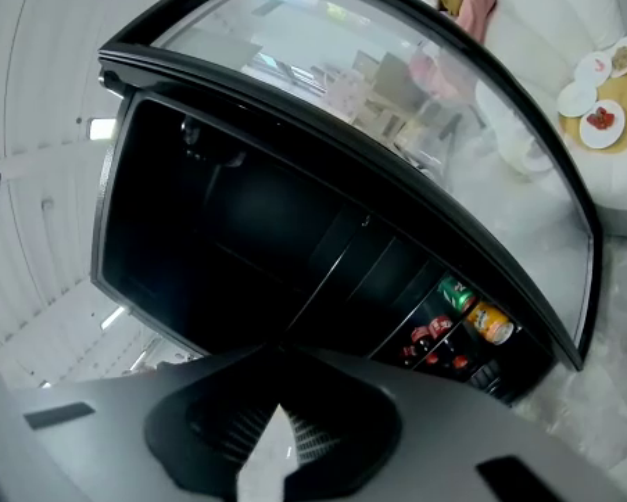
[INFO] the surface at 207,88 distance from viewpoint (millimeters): 129
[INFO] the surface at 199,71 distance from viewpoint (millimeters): 120
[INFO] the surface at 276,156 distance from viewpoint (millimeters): 198
